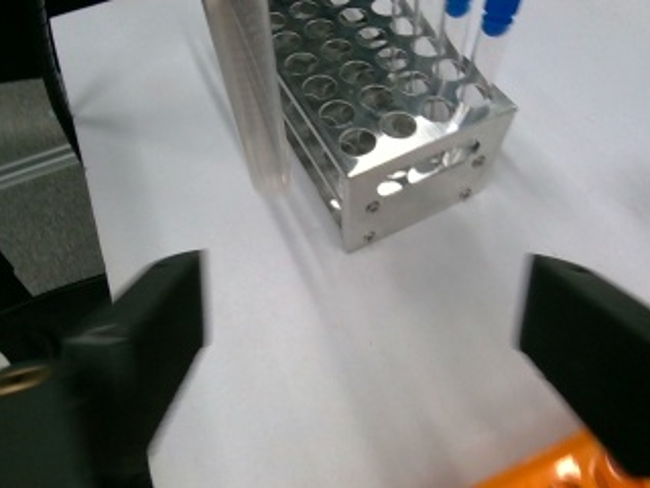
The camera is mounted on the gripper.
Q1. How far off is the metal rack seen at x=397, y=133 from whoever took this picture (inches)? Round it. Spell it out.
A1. Nine inches.

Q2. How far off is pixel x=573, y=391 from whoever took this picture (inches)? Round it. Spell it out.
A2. Three inches.

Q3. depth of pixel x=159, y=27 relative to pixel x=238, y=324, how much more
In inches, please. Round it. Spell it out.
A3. Six inches.

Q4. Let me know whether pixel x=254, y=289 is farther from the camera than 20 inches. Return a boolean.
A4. False

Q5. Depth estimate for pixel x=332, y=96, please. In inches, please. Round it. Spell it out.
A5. Ten inches.

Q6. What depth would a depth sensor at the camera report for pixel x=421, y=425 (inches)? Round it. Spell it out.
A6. Nine inches.

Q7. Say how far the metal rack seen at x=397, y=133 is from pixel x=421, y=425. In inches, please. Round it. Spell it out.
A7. Six inches.

